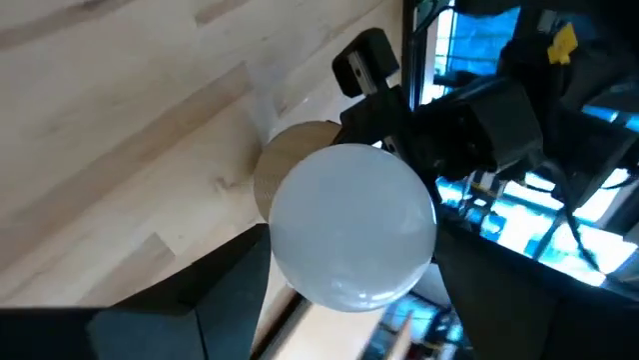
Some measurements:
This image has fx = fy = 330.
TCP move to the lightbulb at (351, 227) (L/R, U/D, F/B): Left by 0.2 centimeters; up by 0.7 centimeters; back by 0.7 centimeters.
